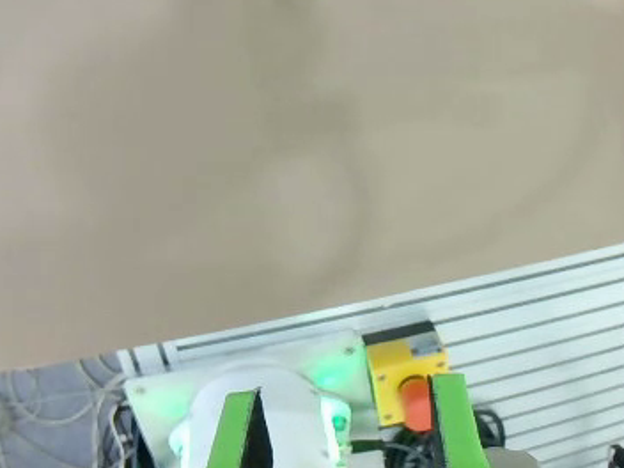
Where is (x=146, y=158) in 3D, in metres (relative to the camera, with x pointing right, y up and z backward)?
(-0.106, 0.048, -0.400)

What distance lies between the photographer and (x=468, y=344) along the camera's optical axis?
0.65 metres

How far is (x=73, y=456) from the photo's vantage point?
1.57m

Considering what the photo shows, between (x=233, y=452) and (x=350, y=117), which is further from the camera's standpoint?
(x=350, y=117)

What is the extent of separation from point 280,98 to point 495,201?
0.16 m

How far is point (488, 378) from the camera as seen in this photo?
671mm

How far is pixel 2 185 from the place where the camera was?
0.40 meters

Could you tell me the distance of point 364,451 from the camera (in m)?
0.64

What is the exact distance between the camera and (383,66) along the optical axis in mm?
392

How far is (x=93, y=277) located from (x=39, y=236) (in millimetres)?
47

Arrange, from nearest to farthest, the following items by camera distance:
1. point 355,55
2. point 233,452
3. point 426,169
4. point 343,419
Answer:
point 233,452 → point 355,55 → point 426,169 → point 343,419

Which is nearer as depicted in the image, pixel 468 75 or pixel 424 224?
pixel 468 75

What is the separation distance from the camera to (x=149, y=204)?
41.2 cm

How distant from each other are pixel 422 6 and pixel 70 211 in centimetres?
26.2

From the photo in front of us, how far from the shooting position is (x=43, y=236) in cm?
41.3

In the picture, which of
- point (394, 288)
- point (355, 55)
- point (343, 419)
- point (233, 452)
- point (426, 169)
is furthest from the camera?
point (343, 419)

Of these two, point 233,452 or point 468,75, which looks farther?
point 468,75

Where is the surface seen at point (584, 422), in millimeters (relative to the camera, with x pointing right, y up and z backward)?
(332, -232, -720)

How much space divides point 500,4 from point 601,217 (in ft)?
0.59

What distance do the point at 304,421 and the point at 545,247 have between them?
275mm

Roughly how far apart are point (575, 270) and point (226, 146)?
40.8cm

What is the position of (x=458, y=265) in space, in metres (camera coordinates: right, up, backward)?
(0.104, -0.022, -0.453)

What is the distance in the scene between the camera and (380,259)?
0.45 metres
